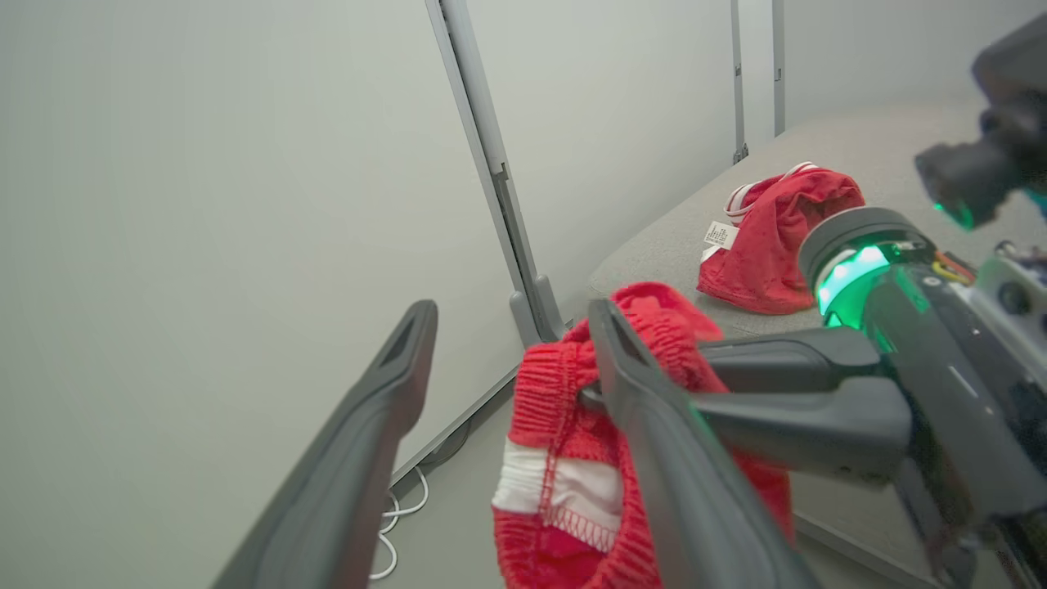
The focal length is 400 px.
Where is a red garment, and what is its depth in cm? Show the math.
Position in the image: (750, 275)
Opposite edges: (750, 310), (812, 164)
Size in pixels = sqrt((812 - 750)**2 + (310 - 164)**2) = 159 px
Physical size ~ 15.8 cm
Depth = focal length * physical size / size in pixels = 400 * 15.8 / 159 = 39.7 cm
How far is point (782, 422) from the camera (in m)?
0.09
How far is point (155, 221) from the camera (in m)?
0.45
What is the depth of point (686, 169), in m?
1.23
